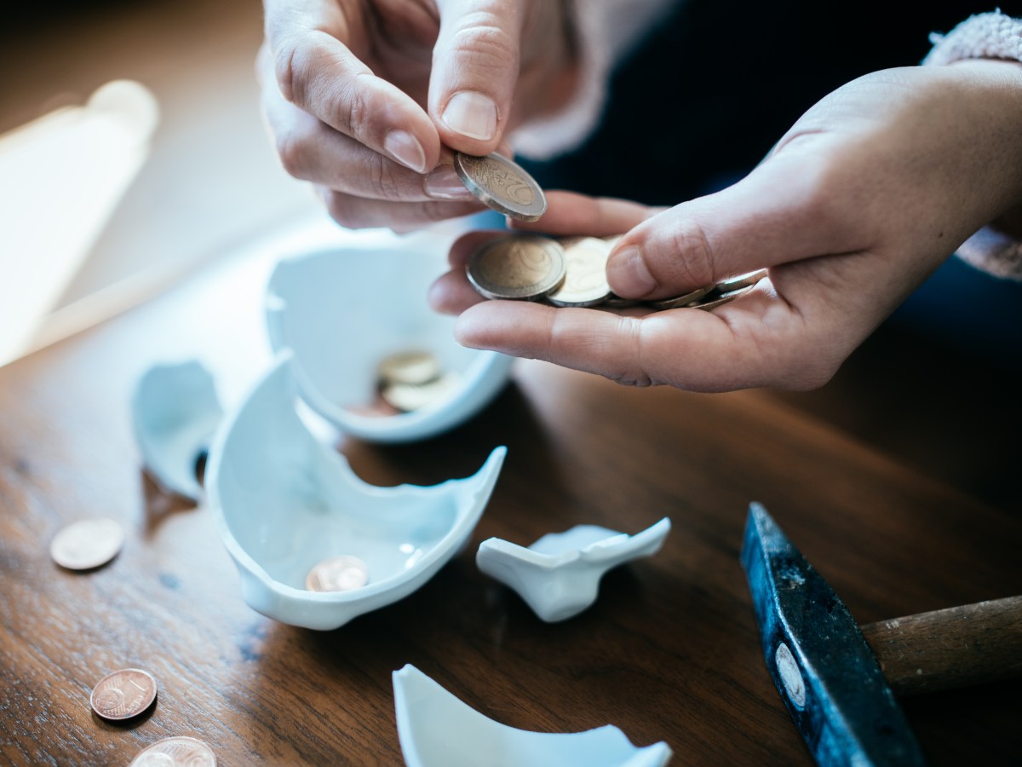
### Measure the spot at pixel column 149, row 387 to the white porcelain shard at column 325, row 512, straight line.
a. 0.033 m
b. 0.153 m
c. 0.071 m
c

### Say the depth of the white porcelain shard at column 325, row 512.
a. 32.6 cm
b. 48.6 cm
a

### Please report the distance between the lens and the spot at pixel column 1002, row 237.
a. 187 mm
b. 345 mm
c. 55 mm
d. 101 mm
b

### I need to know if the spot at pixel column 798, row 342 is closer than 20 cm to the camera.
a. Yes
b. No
b

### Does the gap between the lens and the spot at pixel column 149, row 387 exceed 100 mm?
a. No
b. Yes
b

